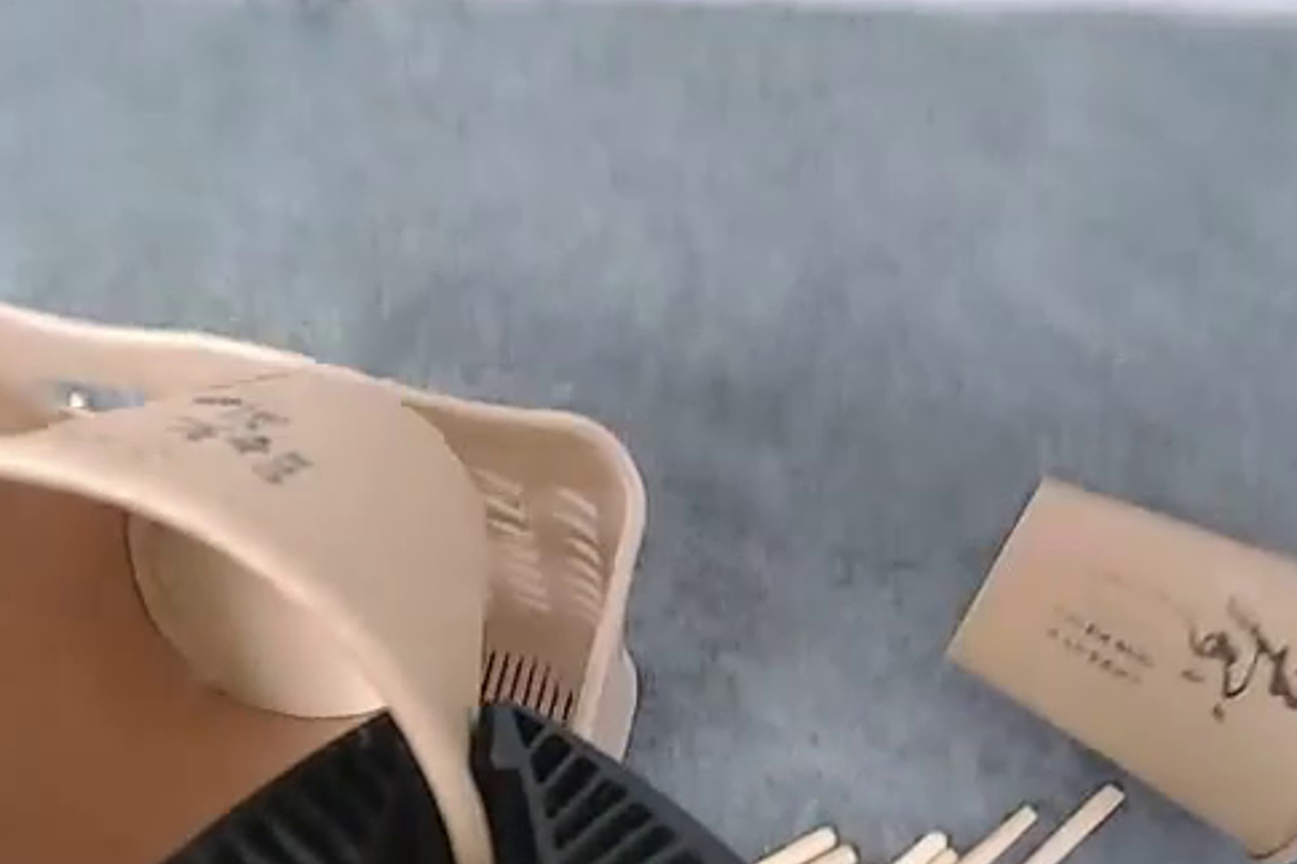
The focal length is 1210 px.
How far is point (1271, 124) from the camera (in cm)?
36.2
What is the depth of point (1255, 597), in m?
0.266
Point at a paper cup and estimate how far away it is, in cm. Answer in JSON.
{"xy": [1199, 656], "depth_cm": 27.1}
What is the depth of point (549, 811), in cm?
11.4
